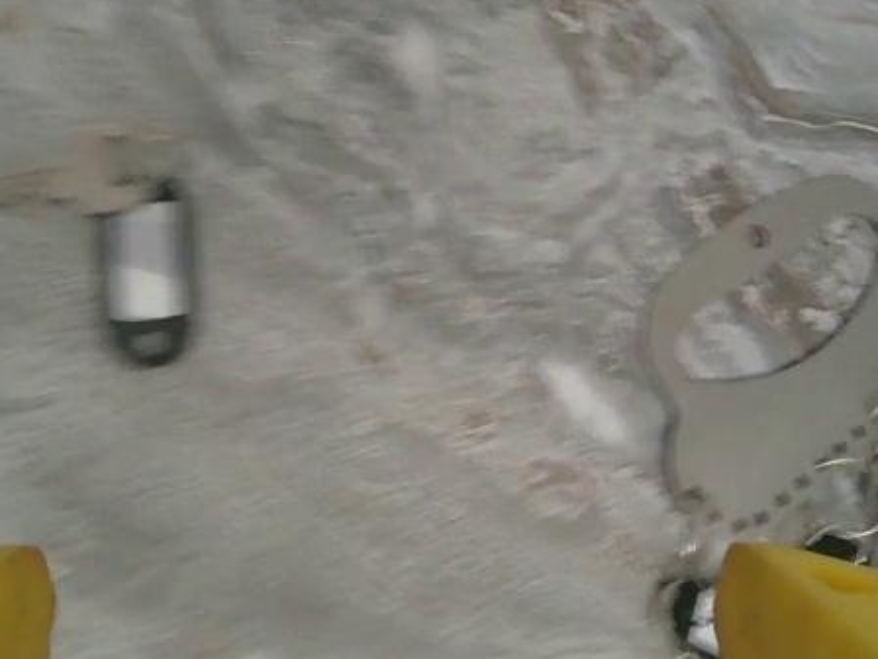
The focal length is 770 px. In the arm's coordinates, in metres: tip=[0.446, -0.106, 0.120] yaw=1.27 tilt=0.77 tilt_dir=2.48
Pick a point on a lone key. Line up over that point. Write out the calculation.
Lone key: pixel (146, 281)
Spot straight below the gripper: (247, 549)
Error right in the picture ≈ -0.028 m
Error up in the picture ≈ 0.064 m
Picture right, in the arm's axes = (cos(yaw), sin(yaw)) = (cos(1.27), sin(1.27)) = (0.296, 0.955)
Picture up, in the arm's axes = (-sin(yaw), cos(yaw)) = (-0.955, 0.296)
Move = error right × picture right + error up × picture up = -0.028 × (0.296, 0.955) + 0.064 × (-0.955, 0.296) = (-0.069, -0.008) m
Goal = tip + move = (0.446, -0.106) + (-0.069, -0.008) = (0.377, -0.114) m
Distance to move = √((-0.069)² + (-0.008)²) = 0.069 m
Already lined up (within 0.02 m)? 0.069 ≥ 0.02, so no
